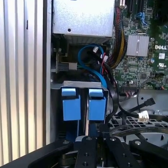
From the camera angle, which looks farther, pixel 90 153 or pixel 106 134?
pixel 106 134

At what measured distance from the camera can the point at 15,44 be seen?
0.305 meters

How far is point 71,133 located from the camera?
0.275 m

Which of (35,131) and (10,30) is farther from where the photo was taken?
(35,131)

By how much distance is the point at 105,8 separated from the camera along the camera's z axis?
14.7 centimetres

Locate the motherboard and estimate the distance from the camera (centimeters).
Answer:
[152, 50], 29.9 centimeters

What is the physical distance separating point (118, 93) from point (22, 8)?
268 mm

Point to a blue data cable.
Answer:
(104, 81)

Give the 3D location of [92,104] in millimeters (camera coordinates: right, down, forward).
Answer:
(10, 25, 174)

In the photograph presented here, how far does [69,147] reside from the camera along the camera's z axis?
0.349ft

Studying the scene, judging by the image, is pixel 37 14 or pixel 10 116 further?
pixel 10 116

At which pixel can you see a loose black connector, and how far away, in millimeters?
(148,102), 291 millimeters

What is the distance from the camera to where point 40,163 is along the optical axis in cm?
9.0

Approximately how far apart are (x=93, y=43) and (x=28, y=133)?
0.264 meters

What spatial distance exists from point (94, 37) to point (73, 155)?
0.377 feet

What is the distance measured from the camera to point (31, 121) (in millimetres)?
334

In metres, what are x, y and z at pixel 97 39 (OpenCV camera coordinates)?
(0.016, -0.052, 0.170)

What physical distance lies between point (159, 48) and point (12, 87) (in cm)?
32.7

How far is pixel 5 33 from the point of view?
0.300m

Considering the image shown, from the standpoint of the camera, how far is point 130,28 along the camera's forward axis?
29.1 cm
